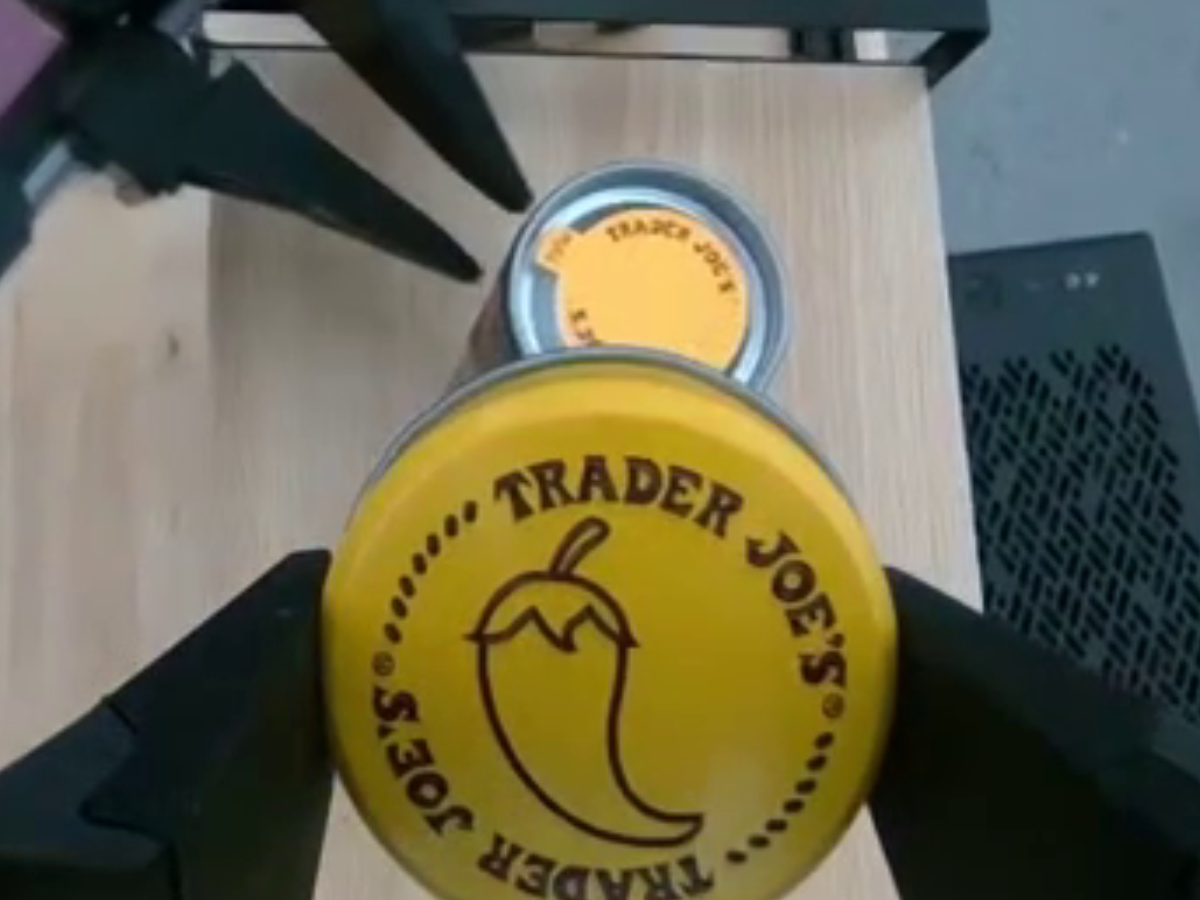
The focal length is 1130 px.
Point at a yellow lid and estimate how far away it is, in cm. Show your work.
Location: (610, 621)
Opposite edges: (403, 455), (814, 866)
Apparent span = sqrt((814 - 403)**2 + (866 - 455)**2) = 581 px
Actual span ~ 4.7 cm
Distance = focal length * actual span / apparent span = 1130 * 4.7 / 581 = 9.1 cm
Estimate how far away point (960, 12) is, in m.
0.280
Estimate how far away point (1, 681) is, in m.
0.399
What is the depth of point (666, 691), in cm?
8.9
